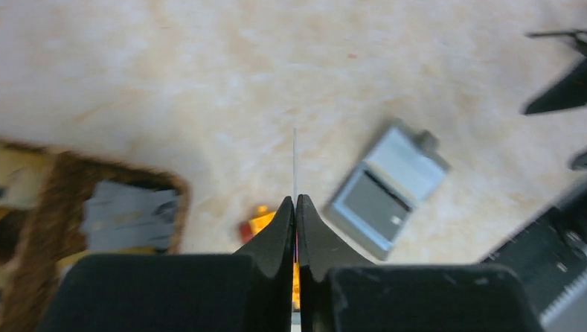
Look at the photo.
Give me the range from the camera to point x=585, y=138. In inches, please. It's 21.2 in away.
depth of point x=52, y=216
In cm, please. 28.4 cm, roughly.
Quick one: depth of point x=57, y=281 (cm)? Roughly 31.8 cm.
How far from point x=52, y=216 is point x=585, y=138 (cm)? Around 76.4 cm, point to point.
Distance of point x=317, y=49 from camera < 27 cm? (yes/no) no
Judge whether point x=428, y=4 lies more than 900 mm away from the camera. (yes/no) no
